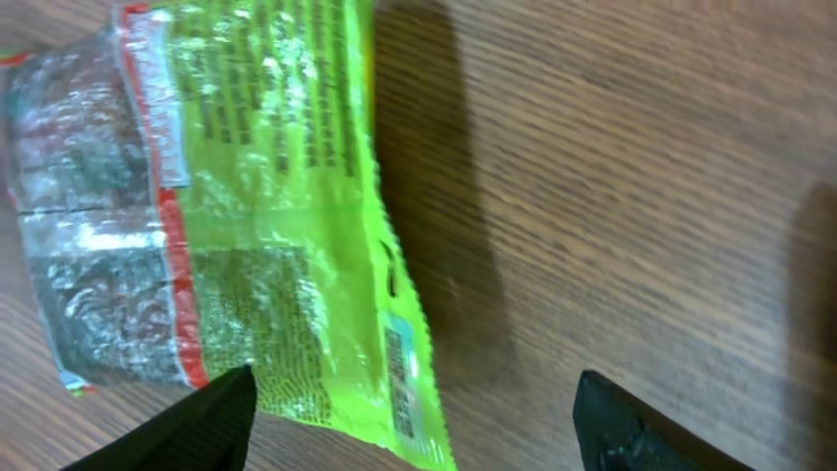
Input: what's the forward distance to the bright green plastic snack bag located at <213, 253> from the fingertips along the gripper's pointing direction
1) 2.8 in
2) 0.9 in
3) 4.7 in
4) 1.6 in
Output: 4)
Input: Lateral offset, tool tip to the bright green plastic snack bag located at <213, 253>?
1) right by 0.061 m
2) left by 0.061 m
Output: 2)
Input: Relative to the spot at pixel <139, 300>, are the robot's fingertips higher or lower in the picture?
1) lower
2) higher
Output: 1)
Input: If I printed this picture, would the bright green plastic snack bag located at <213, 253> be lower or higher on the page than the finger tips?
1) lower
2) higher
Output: 2)
